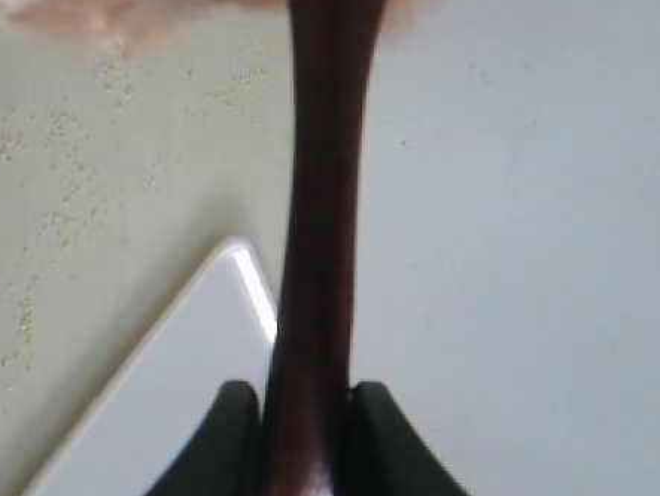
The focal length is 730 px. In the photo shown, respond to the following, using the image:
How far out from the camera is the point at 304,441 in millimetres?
107

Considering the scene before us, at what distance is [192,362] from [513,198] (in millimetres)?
250

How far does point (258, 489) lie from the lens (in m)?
0.10

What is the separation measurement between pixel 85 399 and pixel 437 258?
0.918ft

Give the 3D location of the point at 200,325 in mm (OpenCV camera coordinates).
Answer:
(-88, 53, 498)

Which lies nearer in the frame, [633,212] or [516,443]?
[633,212]

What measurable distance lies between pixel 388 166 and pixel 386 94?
2.16 inches

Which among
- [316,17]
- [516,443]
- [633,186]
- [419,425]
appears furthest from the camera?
[419,425]

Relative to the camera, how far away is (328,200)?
4.05 inches

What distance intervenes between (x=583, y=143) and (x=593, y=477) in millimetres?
256

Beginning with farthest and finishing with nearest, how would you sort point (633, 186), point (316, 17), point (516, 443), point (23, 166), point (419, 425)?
point (419, 425), point (516, 443), point (633, 186), point (23, 166), point (316, 17)

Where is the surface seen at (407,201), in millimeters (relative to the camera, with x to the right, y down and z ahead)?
(60, -36, 566)

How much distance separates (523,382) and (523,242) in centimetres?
11.5

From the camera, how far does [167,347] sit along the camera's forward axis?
0.47 metres

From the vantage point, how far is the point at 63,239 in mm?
369

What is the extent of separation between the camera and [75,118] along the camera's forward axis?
0.35m

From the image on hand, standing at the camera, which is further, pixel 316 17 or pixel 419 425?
pixel 419 425

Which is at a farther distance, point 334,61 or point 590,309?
point 590,309

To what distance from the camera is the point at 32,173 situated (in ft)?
1.11

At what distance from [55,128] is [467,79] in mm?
280

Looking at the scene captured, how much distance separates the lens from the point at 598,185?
1.575 feet

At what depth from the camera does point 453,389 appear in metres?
0.61

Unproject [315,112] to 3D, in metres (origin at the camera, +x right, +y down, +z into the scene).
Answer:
(-0.002, -0.019, 0.101)
